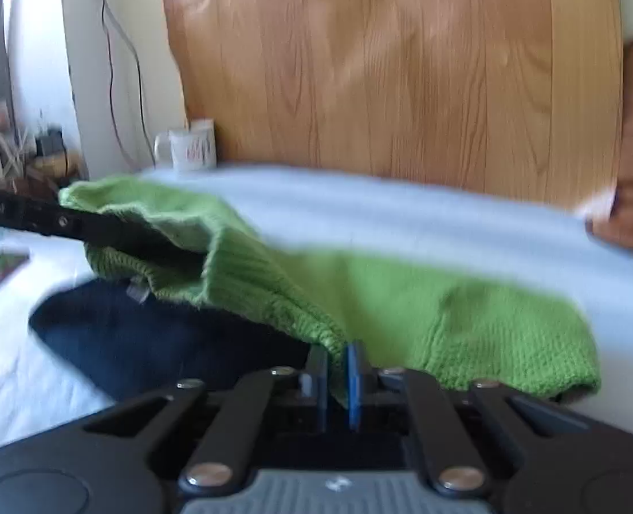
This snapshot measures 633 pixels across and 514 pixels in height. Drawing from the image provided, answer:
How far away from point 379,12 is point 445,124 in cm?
18.5

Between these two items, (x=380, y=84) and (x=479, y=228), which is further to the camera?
(x=380, y=84)

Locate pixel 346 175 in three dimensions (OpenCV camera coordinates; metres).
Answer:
(0.048, -0.130, 0.674)

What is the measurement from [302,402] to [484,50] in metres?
0.53

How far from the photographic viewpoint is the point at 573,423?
0.213 feet

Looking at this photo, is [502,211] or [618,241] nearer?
[618,241]

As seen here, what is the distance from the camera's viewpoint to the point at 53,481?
50mm

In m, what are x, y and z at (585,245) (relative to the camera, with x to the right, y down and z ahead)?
(0.295, -0.013, 0.403)

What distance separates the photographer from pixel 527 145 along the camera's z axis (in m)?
0.50

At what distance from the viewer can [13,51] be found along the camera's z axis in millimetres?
881

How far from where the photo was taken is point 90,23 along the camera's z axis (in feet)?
2.54

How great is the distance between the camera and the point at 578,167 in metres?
0.47

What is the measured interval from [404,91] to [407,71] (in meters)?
0.03

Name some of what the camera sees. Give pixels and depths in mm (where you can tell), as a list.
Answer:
- mug [193,145]: 742 mm
- green knit garment [488,325]

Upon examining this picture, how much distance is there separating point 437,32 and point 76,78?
2.510 ft

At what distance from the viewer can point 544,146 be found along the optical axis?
0.48m

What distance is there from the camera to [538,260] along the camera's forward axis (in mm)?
385

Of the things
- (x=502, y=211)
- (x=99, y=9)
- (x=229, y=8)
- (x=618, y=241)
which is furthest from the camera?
(x=99, y=9)
